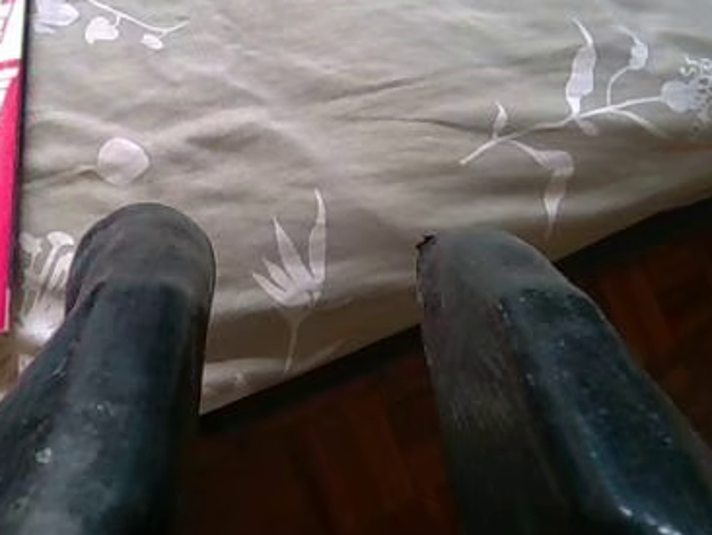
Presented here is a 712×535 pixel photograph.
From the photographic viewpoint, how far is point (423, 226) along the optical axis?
366 mm

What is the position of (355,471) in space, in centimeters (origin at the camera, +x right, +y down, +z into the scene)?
(-0.4, 20.0, 78.8)

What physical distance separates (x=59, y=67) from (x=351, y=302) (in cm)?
16.0

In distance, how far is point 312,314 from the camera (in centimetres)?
33.7

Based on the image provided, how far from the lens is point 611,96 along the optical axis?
0.453m

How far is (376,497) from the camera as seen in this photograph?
79.7 cm

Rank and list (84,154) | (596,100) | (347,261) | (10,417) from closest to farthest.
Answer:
1. (10,417)
2. (84,154)
3. (347,261)
4. (596,100)

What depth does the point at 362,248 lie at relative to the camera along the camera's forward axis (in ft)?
1.135

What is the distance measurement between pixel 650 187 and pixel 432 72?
0.181 metres

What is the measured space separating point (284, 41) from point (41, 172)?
12.9cm

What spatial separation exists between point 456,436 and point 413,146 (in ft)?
0.948

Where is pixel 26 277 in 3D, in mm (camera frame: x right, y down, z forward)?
(-113, 4, 254)

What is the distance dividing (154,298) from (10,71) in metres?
0.228

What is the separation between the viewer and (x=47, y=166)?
266mm

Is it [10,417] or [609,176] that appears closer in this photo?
[10,417]

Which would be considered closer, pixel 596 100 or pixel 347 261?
pixel 347 261

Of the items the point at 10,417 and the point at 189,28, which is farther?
the point at 189,28

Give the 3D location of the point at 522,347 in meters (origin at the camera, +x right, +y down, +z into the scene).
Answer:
(0.014, 0.007, 0.071)

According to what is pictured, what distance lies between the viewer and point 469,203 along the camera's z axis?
38.6cm

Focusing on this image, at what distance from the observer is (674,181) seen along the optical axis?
50.8 centimetres

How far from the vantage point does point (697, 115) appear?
0.506 metres

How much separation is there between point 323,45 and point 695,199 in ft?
1.024

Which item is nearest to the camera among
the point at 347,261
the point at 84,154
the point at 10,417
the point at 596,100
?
the point at 10,417
